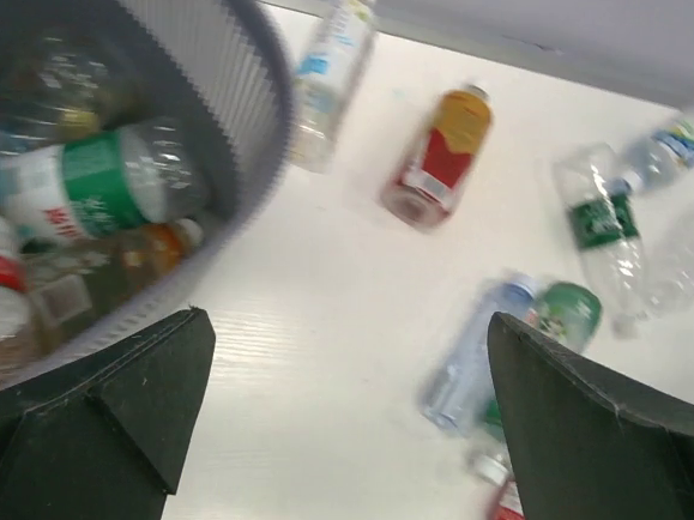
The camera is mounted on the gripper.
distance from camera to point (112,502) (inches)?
3.7 in.
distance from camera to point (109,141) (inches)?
12.4 in.
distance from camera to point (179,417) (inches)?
4.9 in.
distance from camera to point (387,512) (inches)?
19.1 in.
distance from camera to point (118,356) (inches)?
4.2 in.
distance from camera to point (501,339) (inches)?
5.2 in.
